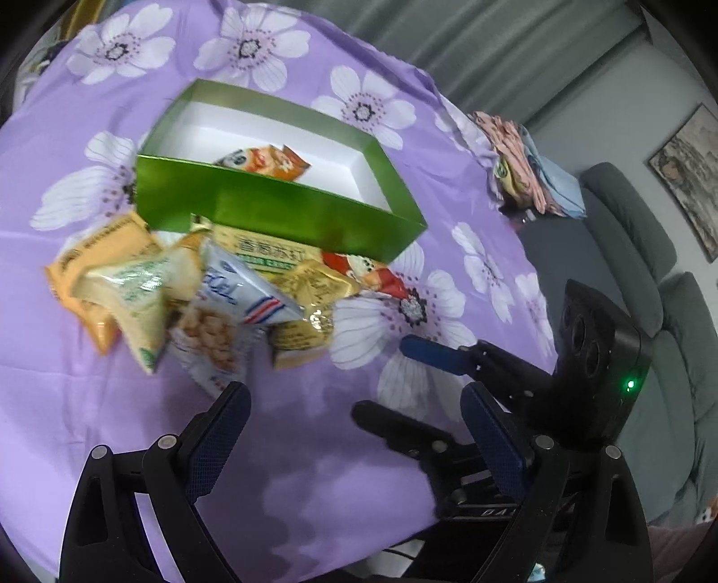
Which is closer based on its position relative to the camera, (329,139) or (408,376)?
(408,376)

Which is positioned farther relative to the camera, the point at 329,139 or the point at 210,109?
the point at 329,139

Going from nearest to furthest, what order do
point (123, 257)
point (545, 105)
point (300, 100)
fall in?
1. point (123, 257)
2. point (300, 100)
3. point (545, 105)

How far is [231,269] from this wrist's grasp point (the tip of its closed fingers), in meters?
0.089

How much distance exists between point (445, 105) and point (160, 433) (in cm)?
77.6

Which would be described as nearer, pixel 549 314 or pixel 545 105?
pixel 549 314

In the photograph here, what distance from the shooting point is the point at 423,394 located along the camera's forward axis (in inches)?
9.60

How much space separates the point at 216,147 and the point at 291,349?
26.7cm

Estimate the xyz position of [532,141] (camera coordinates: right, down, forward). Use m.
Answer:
(0.580, -0.544, 0.653)

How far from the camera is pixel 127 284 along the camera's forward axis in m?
0.098

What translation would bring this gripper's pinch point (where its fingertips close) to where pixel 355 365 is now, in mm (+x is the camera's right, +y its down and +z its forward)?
(0, 13, 89)

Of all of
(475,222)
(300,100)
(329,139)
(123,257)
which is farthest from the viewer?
(475,222)

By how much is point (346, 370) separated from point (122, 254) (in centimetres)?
18.4

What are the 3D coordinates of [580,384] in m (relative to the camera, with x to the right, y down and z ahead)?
(0.115, 0.040, 0.102)

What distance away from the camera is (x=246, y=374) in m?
0.166

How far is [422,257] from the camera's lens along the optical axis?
14.90 inches

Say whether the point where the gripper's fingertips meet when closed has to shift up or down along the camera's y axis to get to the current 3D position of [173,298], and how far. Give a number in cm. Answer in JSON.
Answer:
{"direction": "up", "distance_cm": 3.9}

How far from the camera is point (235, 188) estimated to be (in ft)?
0.559

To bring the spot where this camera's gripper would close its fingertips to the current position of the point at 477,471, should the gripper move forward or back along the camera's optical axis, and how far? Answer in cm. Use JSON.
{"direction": "back", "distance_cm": 3.2}

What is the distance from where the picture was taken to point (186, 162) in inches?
5.38

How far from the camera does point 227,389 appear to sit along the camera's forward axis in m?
0.098

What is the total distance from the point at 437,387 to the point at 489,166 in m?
0.712

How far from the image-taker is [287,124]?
0.991ft

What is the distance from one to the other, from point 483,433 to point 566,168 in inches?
61.48

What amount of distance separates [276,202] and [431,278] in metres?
0.237

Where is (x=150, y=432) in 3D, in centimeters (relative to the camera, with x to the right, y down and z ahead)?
(-11.5, 7.0, 11.0)

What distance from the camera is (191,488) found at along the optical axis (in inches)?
2.16
